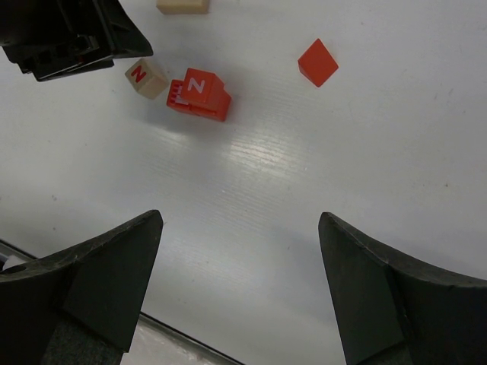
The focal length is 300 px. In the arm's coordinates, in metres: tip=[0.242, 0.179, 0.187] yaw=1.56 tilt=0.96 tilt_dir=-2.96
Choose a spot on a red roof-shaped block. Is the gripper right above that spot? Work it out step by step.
Red roof-shaped block: pixel (316, 62)
Going straight down, the gripper lands at: (289, 208)
Error right in the image: about 0.032 m
Error up in the image: about 0.146 m
Image right, in the arm's axes = (cos(yaw), sin(yaw)) = (cos(1.56), sin(1.56)) = (0.011, 1.000)
Image up, in the arm's axes = (-sin(yaw), cos(yaw)) = (-1.000, 0.011)
Move = error right * image right + error up * image up = 0.032 * (0.011, 1.000) + 0.146 * (-1.000, 0.011) = (-0.146, 0.034) m
Target = tip + move = (0.242, 0.179) + (-0.146, 0.034) = (0.096, 0.213) m
Distance to move = sqrt((-0.146)^2 + 0.034^2) = 0.150 m
Lined up (within 0.02 m)? 0.150 >= 0.02, so no
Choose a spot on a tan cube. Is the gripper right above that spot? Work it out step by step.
Tan cube: pixel (144, 75)
Going straight down, the gripper lands at: (289, 208)
Error right in the image: about -0.153 m
Error up in the image: about 0.146 m
Image right, in the arm's axes = (cos(yaw), sin(yaw)) = (cos(1.56), sin(1.56)) = (0.011, 1.000)
Image up, in the arm's axes = (-sin(yaw), cos(yaw)) = (-1.000, 0.011)
Move = error right * image right + error up * image up = -0.153 * (0.011, 1.000) + 0.146 * (-1.000, 0.011) = (-0.148, -0.151) m
Target = tip + move = (0.242, 0.179) + (-0.148, -0.151) = (0.094, 0.028) m
Distance to move = sqrt((-0.148)^2 + (-0.151)^2) = 0.211 m
Lined up (within 0.02 m)? 0.211 >= 0.02, so no
